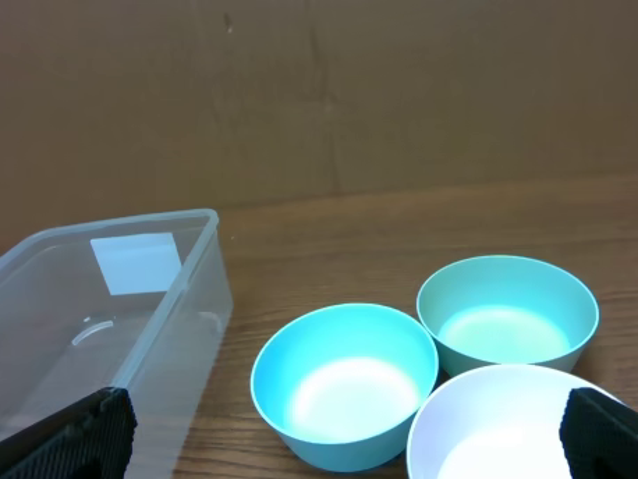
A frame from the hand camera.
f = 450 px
teleop check: sideways distance from claw to the blue cup near [507, 311]? Reply in plain English.
Answer: I need to move sideways to line up with the blue cup near [507, 311], and the move is 5.3 inches to the right.
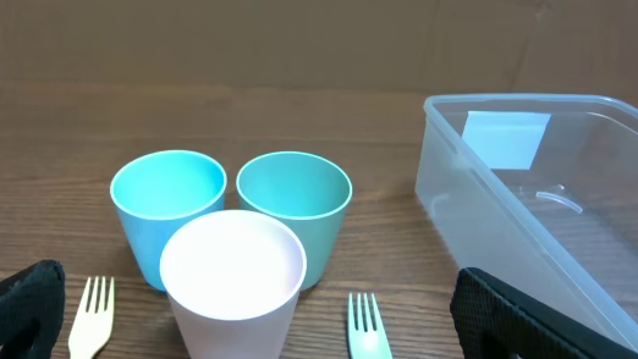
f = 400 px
teleop check: sideways distance from claw to the blue cup near [169, 186]? Reply in plain English.
Answer: I need to move sideways to line up with the blue cup near [169, 186], and the move is 2.8 inches to the left.
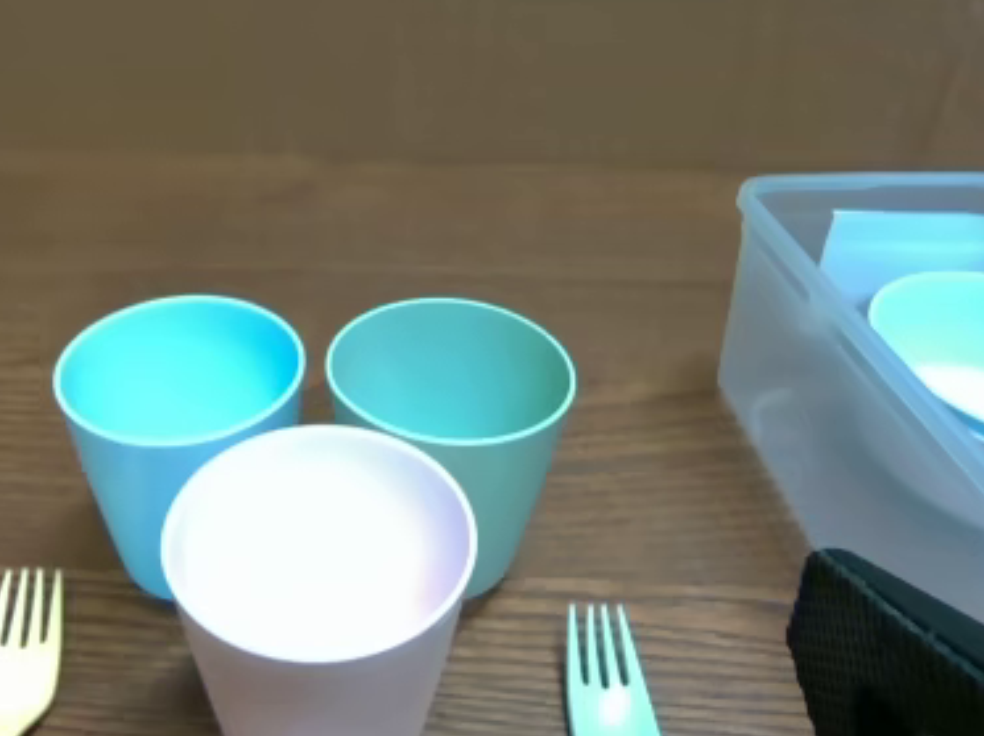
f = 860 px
teleop check: sideways distance from claw to the blue cup near [180, 373]? Reply in plain English.
Answer: I need to move sideways to line up with the blue cup near [180, 373], and the move is 2.8 inches to the left.
